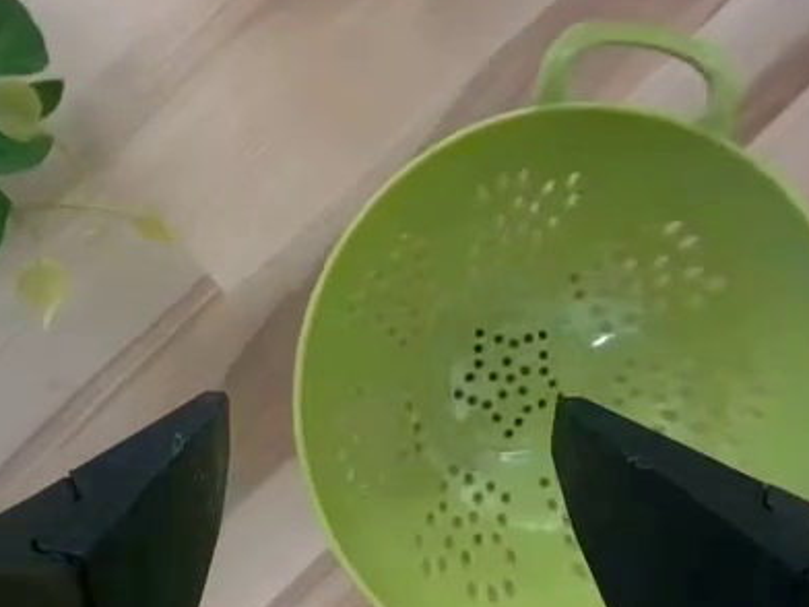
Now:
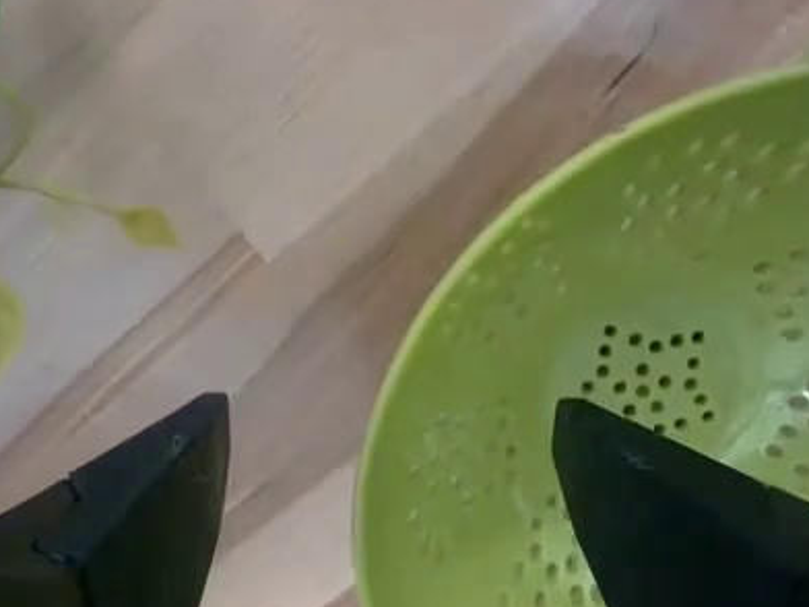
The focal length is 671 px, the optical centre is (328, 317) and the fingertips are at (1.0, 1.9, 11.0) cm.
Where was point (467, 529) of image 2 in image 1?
[388, 489]
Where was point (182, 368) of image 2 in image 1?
[160, 384]
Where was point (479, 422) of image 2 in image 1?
[391, 403]
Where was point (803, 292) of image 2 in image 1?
[604, 292]
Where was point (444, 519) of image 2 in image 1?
[372, 481]
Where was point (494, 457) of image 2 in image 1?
[404, 432]
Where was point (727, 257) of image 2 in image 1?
[550, 270]
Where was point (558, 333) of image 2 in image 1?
[443, 334]
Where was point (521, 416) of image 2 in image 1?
[422, 399]
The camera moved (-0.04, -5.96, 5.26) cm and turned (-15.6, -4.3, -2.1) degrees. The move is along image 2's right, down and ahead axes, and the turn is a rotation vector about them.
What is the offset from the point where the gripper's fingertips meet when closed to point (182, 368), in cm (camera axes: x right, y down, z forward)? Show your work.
In image 1: (160, 384)
Lens distortion: small
With the camera's turn undone = (160, 384) rotated by (15.6, 4.3, 2.1) degrees = (212, 195)
Shift in y = 195 - 368 = -173 px
Pixels from centre = 195 - 317 = -122 px
Depth = (focal length × move down - pixels from centre × move ahead) / shift = (671 × (-5.96) - (-122) × 5.26) / (-173) = (-3999.16 - (-641.72)) / (-173) = -3357.44 / (-173) = 19.4 cm
Right of the camera = (x - centre x) × depth / focal length = (182 - 328) × 19.4 / 671 = -4.2 cm
Down from the camera = (y - centre y) × depth / focal length = (368 - 317) × 19.4 / 671 = 1.5 cm
From the fingertips = (right, down, depth) - fingertips = (-4.2, 1.5, 19.4) - (1.0, 1.9, 11.0) = (-5.2, -0.4, 8.4) cm
Would the fingertips close on that exact spot? no
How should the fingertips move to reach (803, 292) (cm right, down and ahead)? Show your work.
In image 1: (604, 292)
Lens distortion: small
With the camera's turn undone = (604, 292) rotated by (15.6, 4.3, 2.1) degrees = (685, 110)
Shift in y = 110 - 292 = -182 px
Pixels from centre = 110 - 317 = -207 px
Depth = (focal length × move down - pixels from centre × move ahead) / shift = (671 × (-5.96) - (-207) × 5.26) / (-182) = (-3999.16 - (-1088.82)) / (-182) = -2910.34 / (-182) = 16.0 cm
Right of the camera ≈ 11.5 cm
Down from the camera ≈ -0.6 cm
From the fingertips = (right, down, depth) - fingertips = (11.5, -0.6, 16.0) - (1.0, 1.9, 11.0) = (10.5, -2.5, 5.0) cm
Would the fingertips close on that exact spot? no
